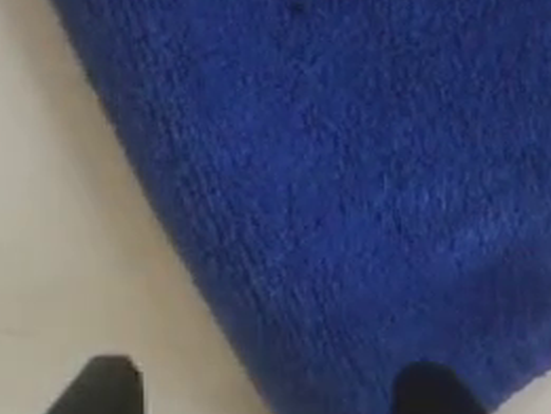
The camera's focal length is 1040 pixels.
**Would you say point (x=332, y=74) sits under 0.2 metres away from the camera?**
yes

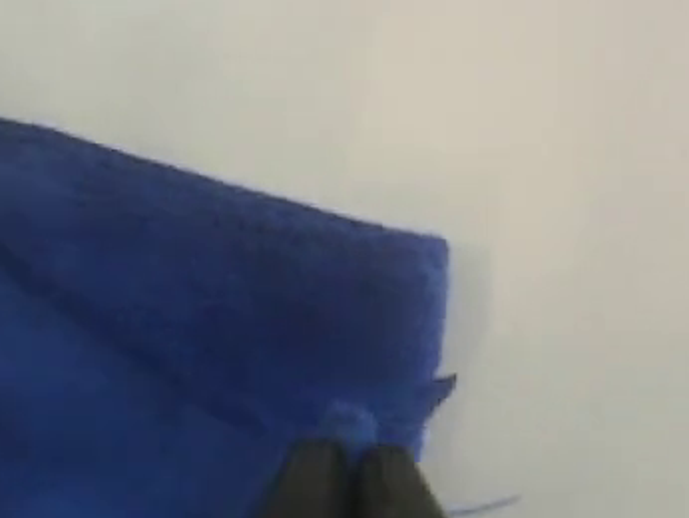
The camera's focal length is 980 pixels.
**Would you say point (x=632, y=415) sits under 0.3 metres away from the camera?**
yes

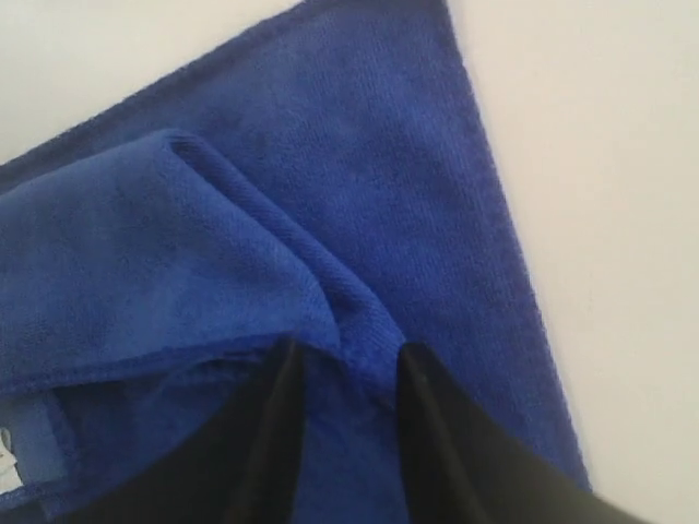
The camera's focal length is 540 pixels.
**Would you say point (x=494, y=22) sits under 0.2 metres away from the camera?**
yes

